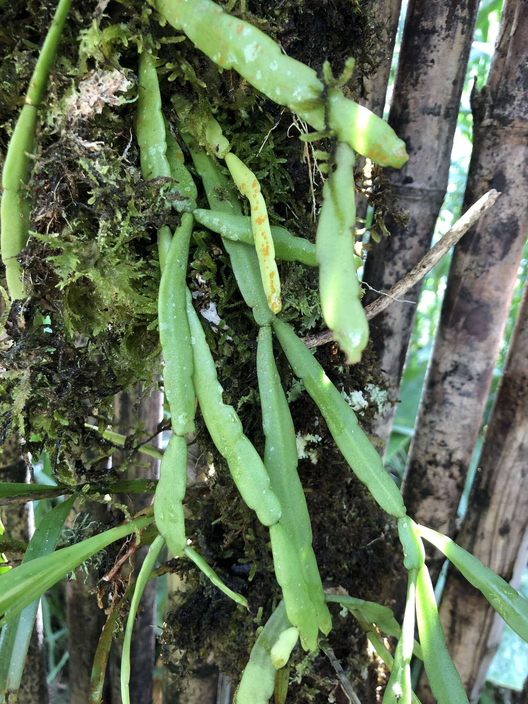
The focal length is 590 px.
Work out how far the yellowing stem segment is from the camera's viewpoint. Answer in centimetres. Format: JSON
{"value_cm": 30.0}

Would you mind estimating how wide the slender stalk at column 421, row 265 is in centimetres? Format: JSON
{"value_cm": 0.9}

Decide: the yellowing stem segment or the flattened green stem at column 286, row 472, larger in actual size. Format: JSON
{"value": "flattened green stem"}

